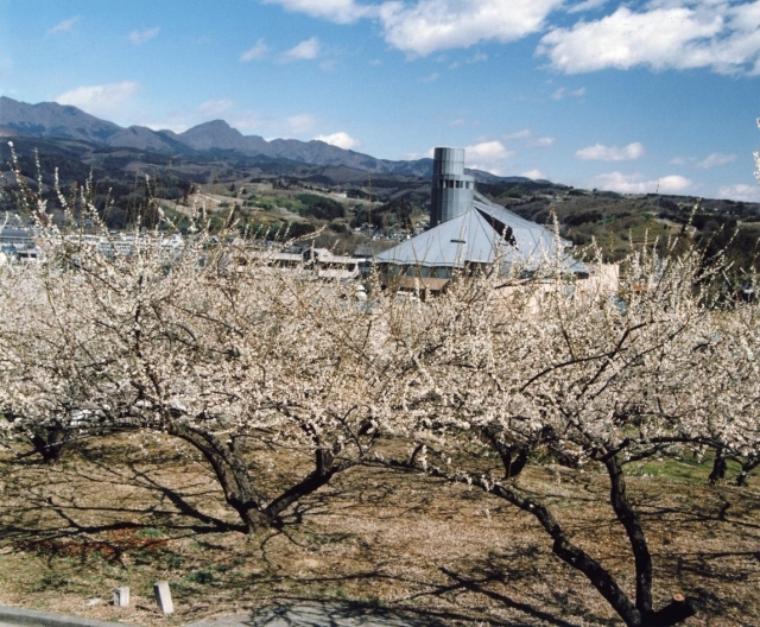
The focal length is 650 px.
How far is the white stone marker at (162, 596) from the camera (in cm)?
631.2
